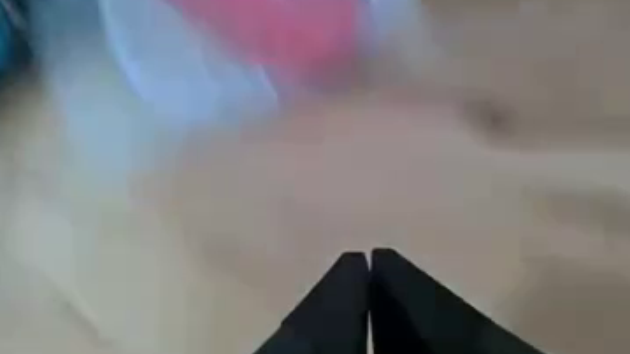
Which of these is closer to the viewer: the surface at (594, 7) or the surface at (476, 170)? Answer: The surface at (476, 170)
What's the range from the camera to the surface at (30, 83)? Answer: 45.4 cm
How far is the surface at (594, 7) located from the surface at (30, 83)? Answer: 40.7 cm
